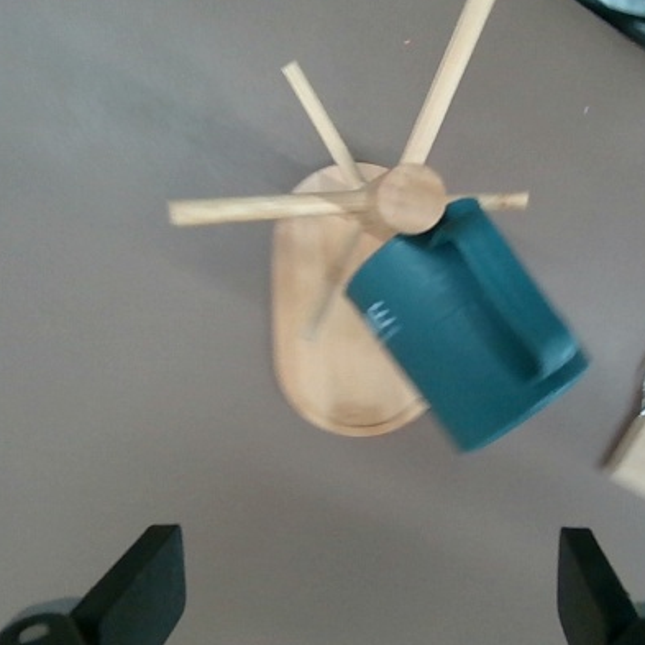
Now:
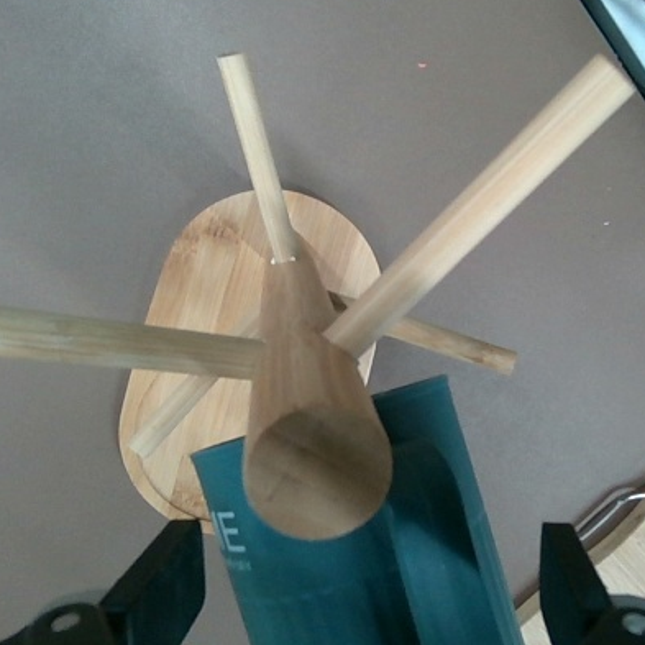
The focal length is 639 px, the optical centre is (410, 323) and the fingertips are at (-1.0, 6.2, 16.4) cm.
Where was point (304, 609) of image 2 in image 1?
[432, 331]
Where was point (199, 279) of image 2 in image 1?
[300, 248]
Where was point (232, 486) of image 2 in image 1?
[377, 273]
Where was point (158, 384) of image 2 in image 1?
[296, 321]
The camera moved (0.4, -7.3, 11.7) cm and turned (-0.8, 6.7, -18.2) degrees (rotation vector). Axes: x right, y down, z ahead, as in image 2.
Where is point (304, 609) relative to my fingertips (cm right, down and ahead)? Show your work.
Match in image 1: (432, 331)
Lens distortion: small
With the camera's turn undone = (432, 331) rotated by (0.8, -6.7, 18.2) degrees = (356, 317)
Shift in y = 317 - 609 = -292 px
Pixels from centre = 317 - 323 = -6 px
Depth = (focal length * move down - pixels from centre * move ahead) / shift = (639 * (-7.3) - (-6) * 11.7) / (-292) = (-4664.7 - (-70.2)) / (-292) = -4594.5 / (-292) = 15.7 cm
Right of the camera = (x - centre x) * depth / focal length = (304 - 410) * 15.7 / 639 = -2.6 cm
Down from the camera = (y - centre y) * depth / focal length = (609 - 323) * 15.7 / 639 = 7.0 cm
Offset = (right, down, depth) - fingertips = (-2.6, 7.0, 15.7) - (-1.0, 6.2, 16.4) = (-1.6, 0.8, -0.7) cm
If I closed now, would that point be between the fingertips? yes
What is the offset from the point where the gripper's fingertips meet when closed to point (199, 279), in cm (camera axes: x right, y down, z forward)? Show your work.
Match in image 1: (300, 248)
Lens distortion: small
With the camera's turn undone = (300, 248) rotated by (0.8, -6.7, 18.2) degrees = (254, 194)
Shift in y = 194 - 279 = -85 px
Pixels from centre = 194 - 323 = -129 px
Depth = (focal length * move down - pixels from centre * move ahead) / shift = (639 * (-7.3) - (-129) * 11.7) / (-85) = (-4664.7 - (-1509.3)) / (-85) = -3155.4 / (-85) = 37.1 cm
Right of the camera = (x - centre x) * depth / focal length = (199 - 410) * 37.1 / 639 = -12.3 cm
Down from the camera = (y - centre y) * depth / focal length = (279 - 323) * 37.1 / 639 = -2.6 cm
Offset = (right, down, depth) - fingertips = (-12.3, -2.6, 37.1) - (-1.0, 6.2, 16.4) = (-11.3, -8.8, 20.7) cm
If I closed now, would that point be between the fingertips? no
